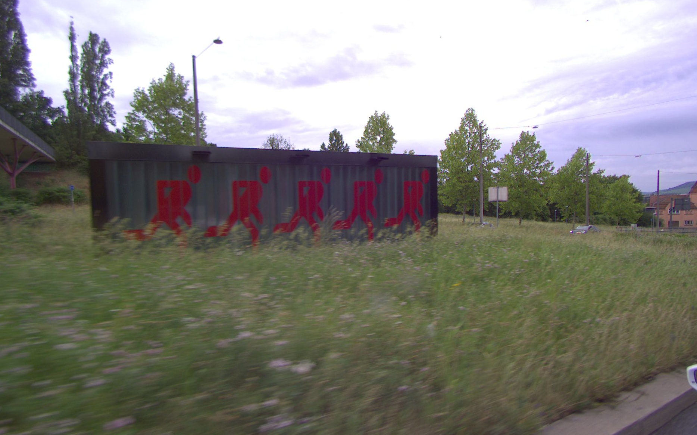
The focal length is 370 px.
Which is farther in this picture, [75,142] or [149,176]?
[75,142]

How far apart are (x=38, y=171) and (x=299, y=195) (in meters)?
49.0

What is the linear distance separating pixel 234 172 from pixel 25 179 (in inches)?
1830

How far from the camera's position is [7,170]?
3532 cm

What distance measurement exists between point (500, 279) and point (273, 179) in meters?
6.43

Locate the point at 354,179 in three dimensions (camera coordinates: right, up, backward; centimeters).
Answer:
(17, 107, -1078)

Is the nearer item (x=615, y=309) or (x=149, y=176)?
(x=615, y=309)

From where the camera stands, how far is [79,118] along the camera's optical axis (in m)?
46.1

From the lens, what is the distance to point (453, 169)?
43.0 meters

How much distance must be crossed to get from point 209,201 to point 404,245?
489cm

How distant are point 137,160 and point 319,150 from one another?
6283 centimetres

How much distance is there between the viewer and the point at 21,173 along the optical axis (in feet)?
139

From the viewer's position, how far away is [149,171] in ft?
28.0

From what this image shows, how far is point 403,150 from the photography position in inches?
1535

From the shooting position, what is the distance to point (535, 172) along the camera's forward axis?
50285 mm

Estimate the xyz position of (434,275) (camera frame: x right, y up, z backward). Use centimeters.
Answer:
(130, -84, -556)

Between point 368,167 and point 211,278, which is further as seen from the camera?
point 368,167

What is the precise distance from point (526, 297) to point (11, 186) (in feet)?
154

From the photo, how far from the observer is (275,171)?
9.83 m

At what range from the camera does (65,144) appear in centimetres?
4542

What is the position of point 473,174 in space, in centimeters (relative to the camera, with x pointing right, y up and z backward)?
(1477, 490, -4350)

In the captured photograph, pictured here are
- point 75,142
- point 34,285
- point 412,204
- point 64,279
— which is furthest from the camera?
point 75,142

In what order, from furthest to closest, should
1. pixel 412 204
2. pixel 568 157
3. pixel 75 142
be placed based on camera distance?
pixel 568 157, pixel 75 142, pixel 412 204
